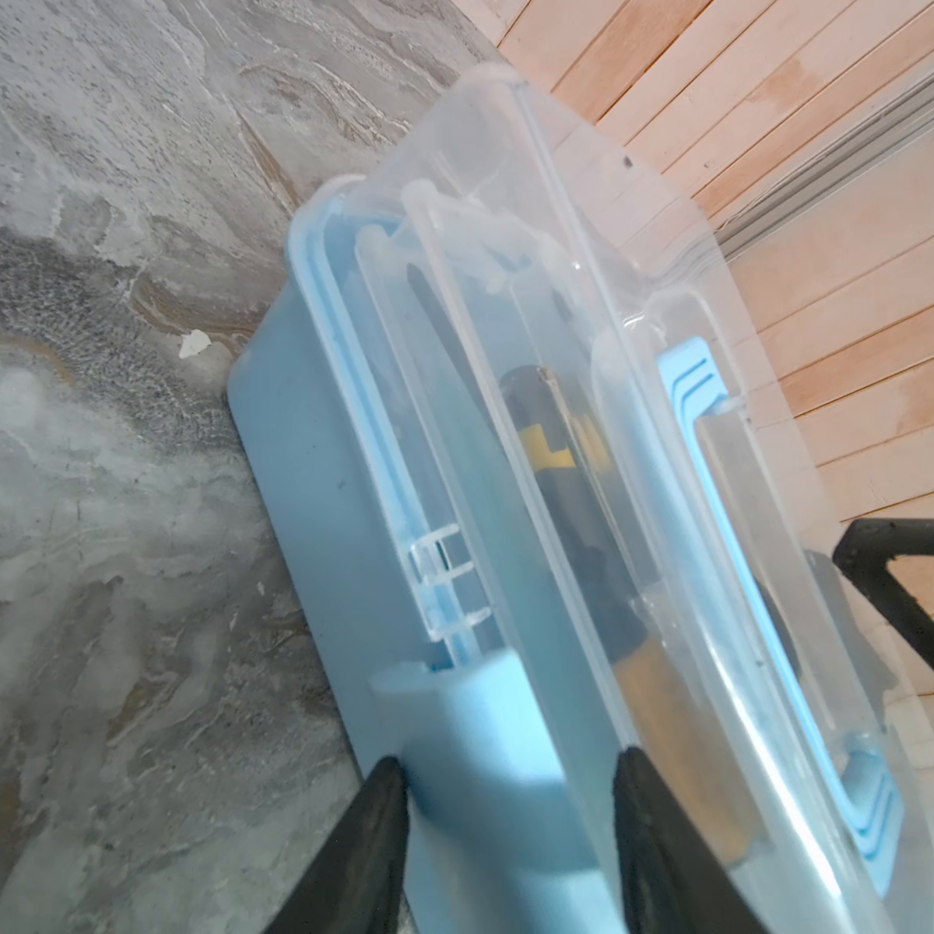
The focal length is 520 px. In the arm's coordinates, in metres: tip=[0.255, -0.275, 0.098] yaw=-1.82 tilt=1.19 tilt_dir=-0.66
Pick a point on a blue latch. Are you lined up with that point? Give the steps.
Blue latch: at (480, 729)
Going straight down, the gripper lands at: (507, 784)
Gap right in the image ≈ -0.011 m
Gap up in the image ≈ 0.007 m
Image right, in the arm's axes = (cos(yaw), sin(yaw)) = (cos(-1.82), sin(-1.82)) = (-0.247, -0.969)
Image up, in the arm's axes = (-sin(yaw), cos(yaw)) = (0.969, -0.247)
Move = gap right · image right + gap up · image up = -0.011 · (-0.247, -0.969) + 0.007 · (0.969, -0.247) = (0.009, 0.009) m
New position = tip + move = (0.255, -0.275) + (0.009, 0.009) = (0.264, -0.266) m
Distance to move = √(0.009² + 0.009²) = 0.013 m
Lined up (within 0.02 m)? 0.013 < 0.02, so yes
